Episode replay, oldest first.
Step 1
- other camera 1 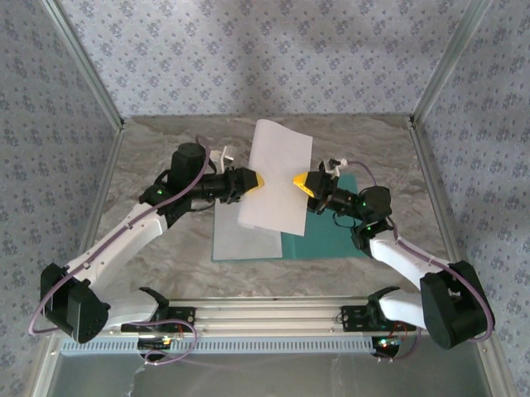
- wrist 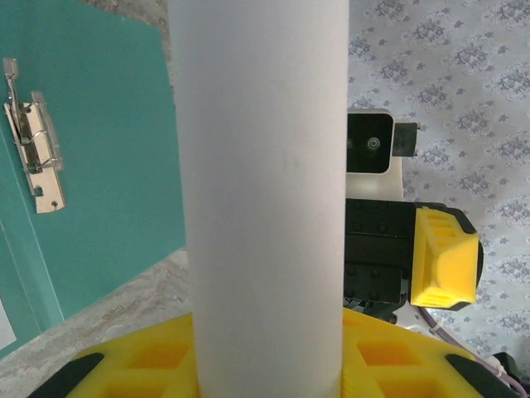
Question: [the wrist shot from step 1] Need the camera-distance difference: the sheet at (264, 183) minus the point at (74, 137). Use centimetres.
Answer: -28.1

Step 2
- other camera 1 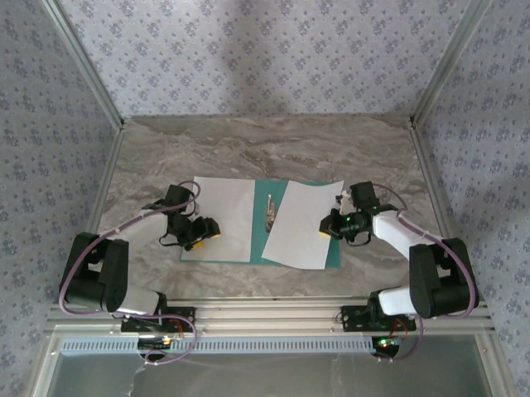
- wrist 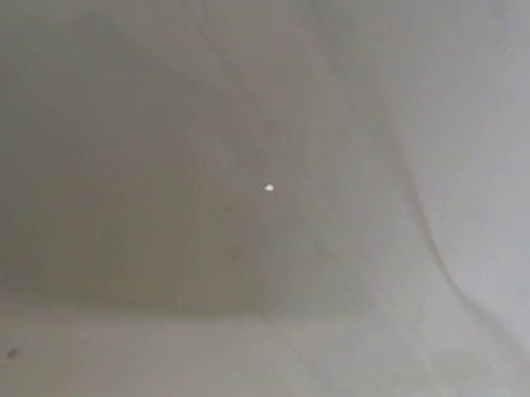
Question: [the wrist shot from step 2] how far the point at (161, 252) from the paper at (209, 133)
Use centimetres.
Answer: 1.6

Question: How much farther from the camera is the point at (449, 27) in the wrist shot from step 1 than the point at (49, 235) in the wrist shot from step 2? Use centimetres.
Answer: 49.6

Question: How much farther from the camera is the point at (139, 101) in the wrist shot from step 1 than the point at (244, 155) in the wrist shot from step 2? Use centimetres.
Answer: 32.3

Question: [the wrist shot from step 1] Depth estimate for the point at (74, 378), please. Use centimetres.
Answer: 5.5

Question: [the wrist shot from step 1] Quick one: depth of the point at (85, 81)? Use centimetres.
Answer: 34.6

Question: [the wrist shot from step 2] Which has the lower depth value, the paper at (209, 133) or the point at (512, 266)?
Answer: paper at (209, 133)

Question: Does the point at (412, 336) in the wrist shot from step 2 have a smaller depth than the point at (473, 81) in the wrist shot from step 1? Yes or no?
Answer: Yes

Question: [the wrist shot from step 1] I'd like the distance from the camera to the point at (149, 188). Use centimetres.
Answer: 42.3

